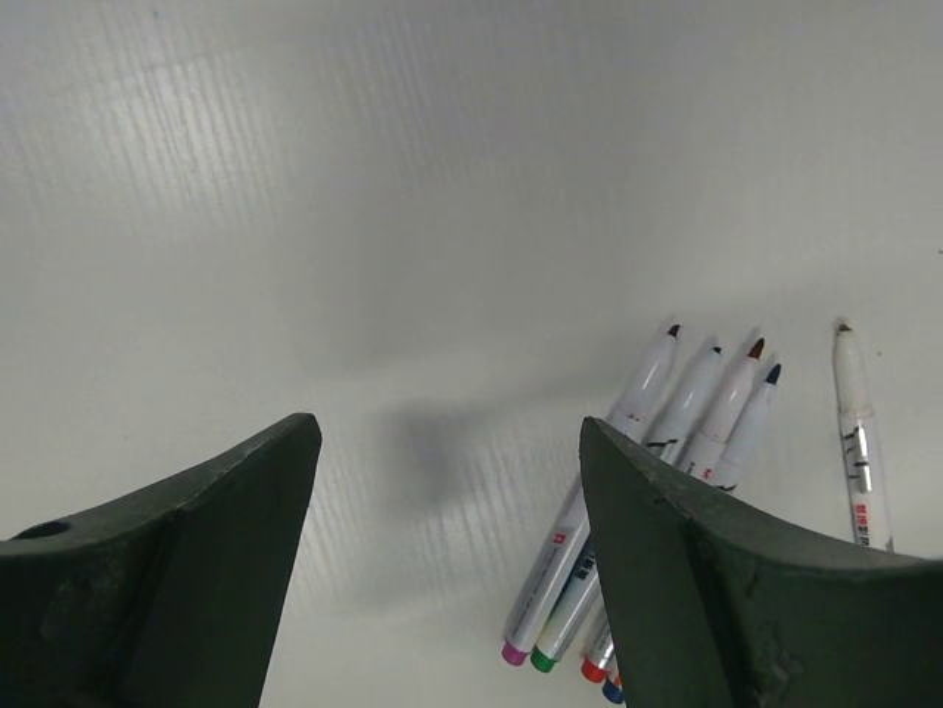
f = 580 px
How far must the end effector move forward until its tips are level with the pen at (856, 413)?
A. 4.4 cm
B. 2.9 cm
B. 2.9 cm
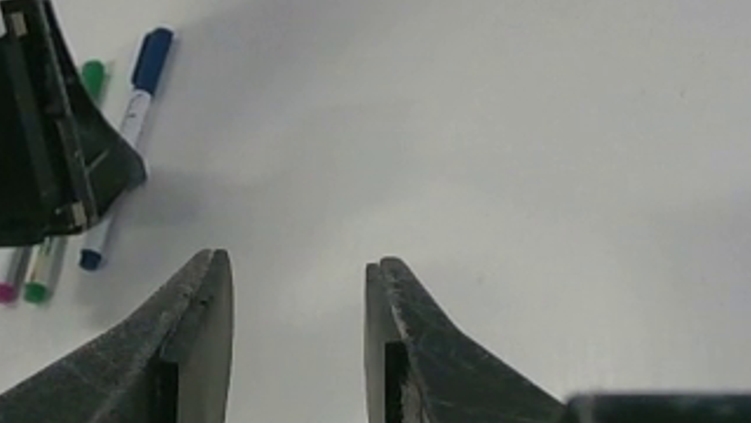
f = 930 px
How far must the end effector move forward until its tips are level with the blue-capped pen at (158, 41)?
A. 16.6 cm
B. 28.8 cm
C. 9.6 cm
B. 28.8 cm
